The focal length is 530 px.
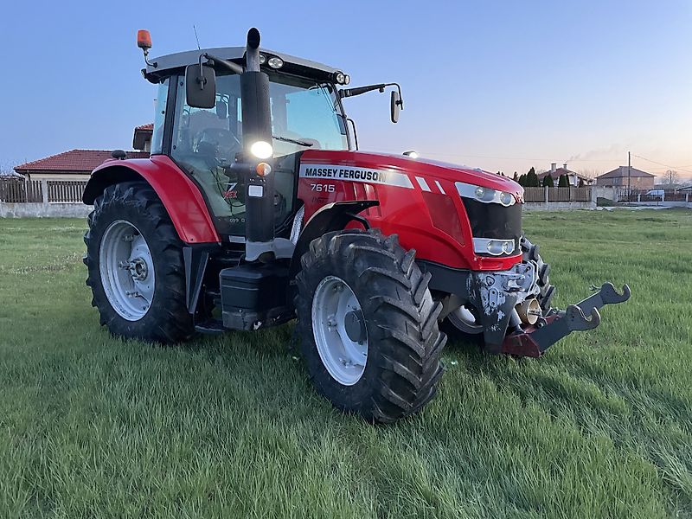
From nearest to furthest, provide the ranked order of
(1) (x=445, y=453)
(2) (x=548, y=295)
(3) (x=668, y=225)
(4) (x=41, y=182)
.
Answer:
1. (1) (x=445, y=453)
2. (2) (x=548, y=295)
3. (3) (x=668, y=225)
4. (4) (x=41, y=182)

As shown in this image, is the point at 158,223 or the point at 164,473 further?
the point at 158,223

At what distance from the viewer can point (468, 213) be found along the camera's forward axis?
3092mm

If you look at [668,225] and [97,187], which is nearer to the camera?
[97,187]

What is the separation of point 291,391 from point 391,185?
54.8 inches

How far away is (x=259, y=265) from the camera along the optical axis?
3639 millimetres

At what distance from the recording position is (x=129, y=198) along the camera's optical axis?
430cm

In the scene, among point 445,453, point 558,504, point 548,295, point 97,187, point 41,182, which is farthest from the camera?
point 41,182

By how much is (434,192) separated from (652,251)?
807cm

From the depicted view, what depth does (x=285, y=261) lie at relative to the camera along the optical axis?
149 inches

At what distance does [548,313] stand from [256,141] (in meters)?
2.31

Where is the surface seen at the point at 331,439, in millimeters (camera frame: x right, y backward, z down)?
(-71, -2631, 896)

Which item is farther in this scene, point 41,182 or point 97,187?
point 41,182

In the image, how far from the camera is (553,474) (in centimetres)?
231

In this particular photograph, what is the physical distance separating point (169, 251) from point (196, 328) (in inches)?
25.2

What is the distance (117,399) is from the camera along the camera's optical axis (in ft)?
9.98

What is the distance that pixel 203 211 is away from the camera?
4152 mm

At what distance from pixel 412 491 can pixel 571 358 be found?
2.10m

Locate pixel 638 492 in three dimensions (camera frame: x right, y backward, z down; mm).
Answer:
(1198, -2168, 954)

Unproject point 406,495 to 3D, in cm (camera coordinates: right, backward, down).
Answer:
(25, -219, 97)

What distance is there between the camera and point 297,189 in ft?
12.5

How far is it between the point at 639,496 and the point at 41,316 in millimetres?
5235

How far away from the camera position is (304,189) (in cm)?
376
